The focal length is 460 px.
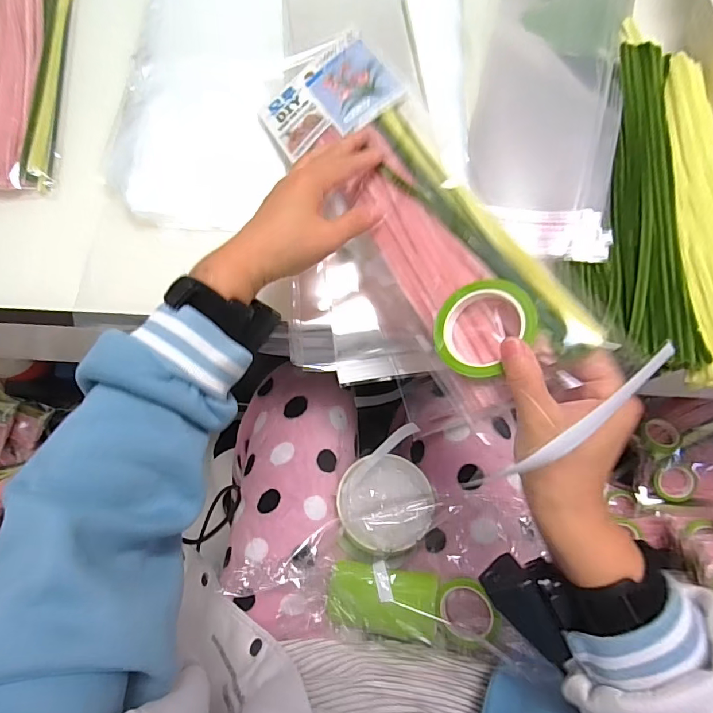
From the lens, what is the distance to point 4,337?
2.931 feet

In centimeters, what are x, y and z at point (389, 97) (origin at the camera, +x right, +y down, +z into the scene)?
(2.2, -20.8, 40.8)

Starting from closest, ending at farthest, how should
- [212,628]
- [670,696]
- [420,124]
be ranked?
[670,696] < [420,124] < [212,628]

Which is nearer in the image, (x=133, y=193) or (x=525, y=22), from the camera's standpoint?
(x=133, y=193)

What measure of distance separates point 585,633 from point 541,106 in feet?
1.467

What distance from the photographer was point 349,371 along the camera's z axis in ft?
1.342

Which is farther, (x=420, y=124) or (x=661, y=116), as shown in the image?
(x=661, y=116)

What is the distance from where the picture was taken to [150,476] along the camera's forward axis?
262mm

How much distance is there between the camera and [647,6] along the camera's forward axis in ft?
1.856

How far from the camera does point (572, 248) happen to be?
0.433m

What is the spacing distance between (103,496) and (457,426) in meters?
0.359

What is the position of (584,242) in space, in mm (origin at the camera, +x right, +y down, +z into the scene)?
(188, -92, 430)

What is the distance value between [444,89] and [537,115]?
9.0 cm

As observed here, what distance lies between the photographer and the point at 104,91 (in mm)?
482

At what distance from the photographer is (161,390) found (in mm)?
262

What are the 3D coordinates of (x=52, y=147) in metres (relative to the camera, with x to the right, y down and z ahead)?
(-0.303, -0.204, 0.441)

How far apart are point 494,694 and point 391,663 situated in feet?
0.282

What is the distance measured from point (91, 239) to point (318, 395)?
0.900 feet

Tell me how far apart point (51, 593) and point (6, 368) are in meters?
0.739

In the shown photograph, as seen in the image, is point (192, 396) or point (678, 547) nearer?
point (192, 396)

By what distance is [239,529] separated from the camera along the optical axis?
1.530 ft

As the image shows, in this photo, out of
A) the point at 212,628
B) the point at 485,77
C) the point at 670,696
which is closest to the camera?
the point at 670,696

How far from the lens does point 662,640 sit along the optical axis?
0.861 ft
